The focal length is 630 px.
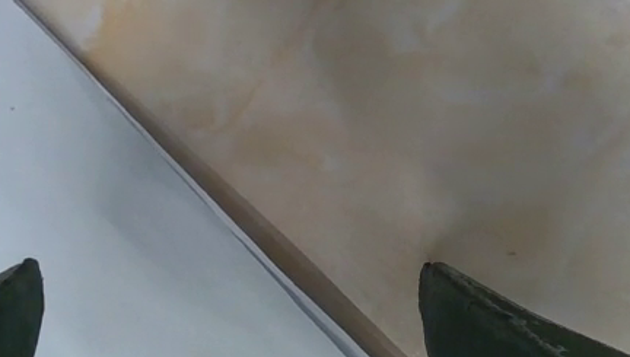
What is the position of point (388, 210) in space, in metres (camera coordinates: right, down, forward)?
(0.017, 0.008, 0.152)

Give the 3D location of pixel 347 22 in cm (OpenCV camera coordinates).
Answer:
(0.7, -3.4, 14.1)

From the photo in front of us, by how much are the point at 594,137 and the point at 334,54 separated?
0.057 m

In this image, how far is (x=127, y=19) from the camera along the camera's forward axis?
157 millimetres

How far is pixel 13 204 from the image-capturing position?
0.612 ft

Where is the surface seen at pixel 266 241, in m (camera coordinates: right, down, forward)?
(-0.013, 0.016, 0.164)

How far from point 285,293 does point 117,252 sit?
2.06 inches

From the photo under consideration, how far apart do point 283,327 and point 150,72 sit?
76 mm

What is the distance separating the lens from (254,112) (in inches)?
6.07

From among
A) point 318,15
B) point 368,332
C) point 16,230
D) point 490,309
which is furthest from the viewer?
point 16,230

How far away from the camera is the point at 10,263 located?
0.637 ft

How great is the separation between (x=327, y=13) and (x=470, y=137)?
4.2 centimetres

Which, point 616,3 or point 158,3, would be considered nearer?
point 616,3

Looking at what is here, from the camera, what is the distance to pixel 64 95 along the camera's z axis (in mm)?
169

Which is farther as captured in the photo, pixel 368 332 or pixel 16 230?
pixel 16 230

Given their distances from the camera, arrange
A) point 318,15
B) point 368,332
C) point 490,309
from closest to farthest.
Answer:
point 490,309 < point 318,15 < point 368,332

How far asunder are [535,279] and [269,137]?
69 millimetres

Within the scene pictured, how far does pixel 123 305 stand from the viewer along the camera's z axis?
185 mm

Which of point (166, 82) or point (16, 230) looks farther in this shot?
point (16, 230)

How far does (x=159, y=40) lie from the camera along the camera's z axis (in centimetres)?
15.6

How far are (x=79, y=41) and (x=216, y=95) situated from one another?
0.042 m

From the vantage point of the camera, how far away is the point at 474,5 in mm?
133

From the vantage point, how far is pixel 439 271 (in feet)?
0.463
